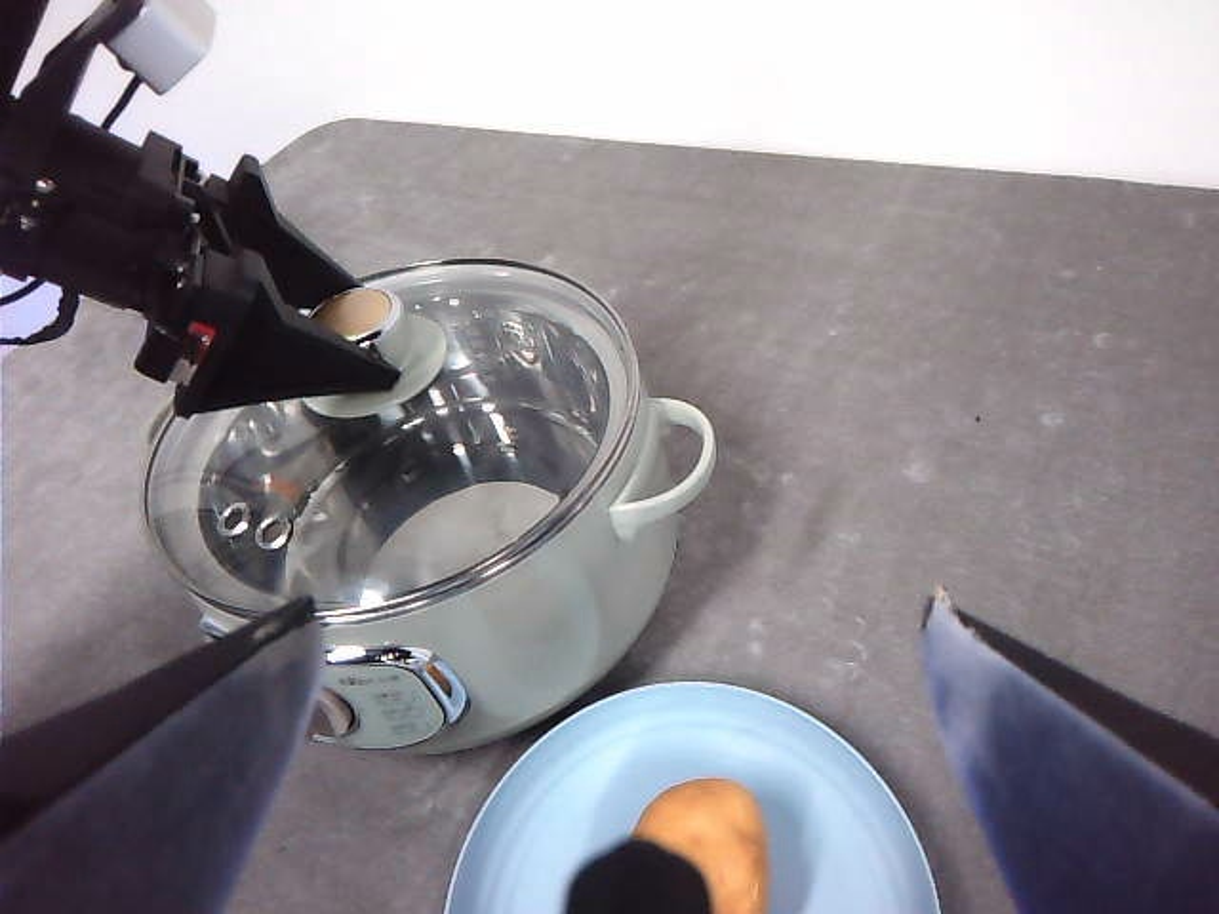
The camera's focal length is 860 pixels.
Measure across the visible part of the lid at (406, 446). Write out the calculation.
Actual size ~ 22.6 cm
Edges: (196, 593), (606, 308)
Size in the image = sqrt((606 - 196)**2 + (593 - 308)**2) = 499 px
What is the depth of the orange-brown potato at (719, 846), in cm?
33.6
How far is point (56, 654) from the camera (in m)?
0.523
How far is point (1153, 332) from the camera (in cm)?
55.0
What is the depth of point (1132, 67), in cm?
61.0
